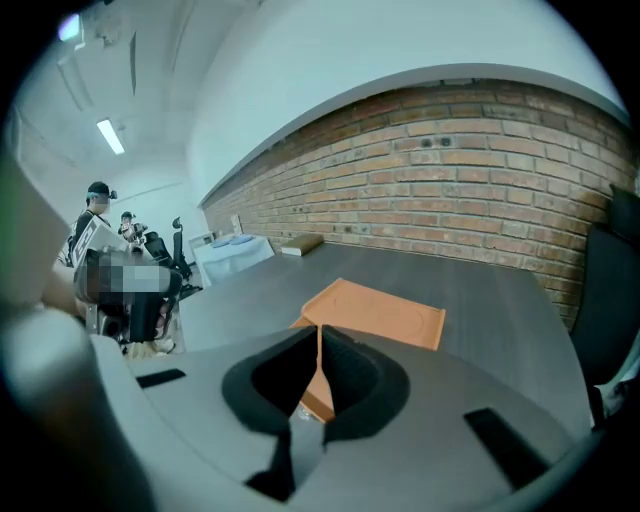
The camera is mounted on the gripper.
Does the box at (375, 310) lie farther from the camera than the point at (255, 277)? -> no
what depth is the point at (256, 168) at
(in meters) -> Maybe 1.059 meters.
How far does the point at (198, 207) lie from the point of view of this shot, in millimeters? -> It's roughly 2776 millimeters from the lens.
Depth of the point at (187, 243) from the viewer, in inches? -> Depth: 106.0 inches.
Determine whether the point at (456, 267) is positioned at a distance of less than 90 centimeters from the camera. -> yes
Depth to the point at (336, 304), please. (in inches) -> It's about 11.8 inches away.
